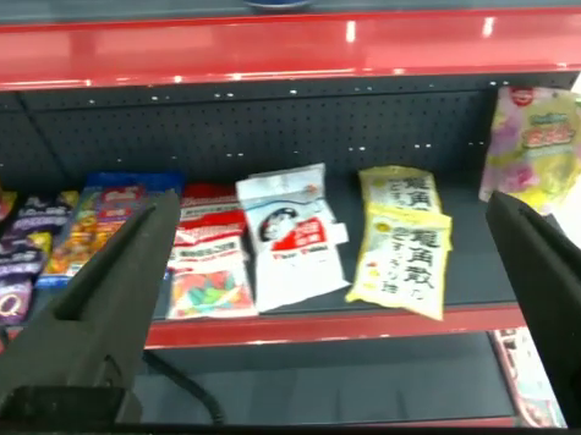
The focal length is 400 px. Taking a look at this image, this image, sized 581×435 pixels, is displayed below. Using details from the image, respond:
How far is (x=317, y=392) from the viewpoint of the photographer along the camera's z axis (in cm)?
88.1

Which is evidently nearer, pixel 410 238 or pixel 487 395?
pixel 410 238

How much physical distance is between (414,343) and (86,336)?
3.160ft

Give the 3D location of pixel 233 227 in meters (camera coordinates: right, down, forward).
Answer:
(-0.088, 0.017, 0.622)

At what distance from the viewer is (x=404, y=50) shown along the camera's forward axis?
272 millimetres

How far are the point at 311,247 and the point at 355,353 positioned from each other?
1.433ft

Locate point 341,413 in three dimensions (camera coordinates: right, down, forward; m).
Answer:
(0.110, 0.421, 0.859)

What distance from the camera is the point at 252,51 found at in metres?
0.273

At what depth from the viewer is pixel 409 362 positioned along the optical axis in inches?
36.06

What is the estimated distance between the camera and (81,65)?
27.6 cm

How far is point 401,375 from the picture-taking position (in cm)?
89.8

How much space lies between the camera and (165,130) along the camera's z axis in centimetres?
68.2

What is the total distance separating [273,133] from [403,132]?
22.5 centimetres

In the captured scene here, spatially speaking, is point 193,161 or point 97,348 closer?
point 97,348

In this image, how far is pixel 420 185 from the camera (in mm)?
711

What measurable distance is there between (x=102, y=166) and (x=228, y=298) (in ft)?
1.169

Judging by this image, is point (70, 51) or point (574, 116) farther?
point (574, 116)
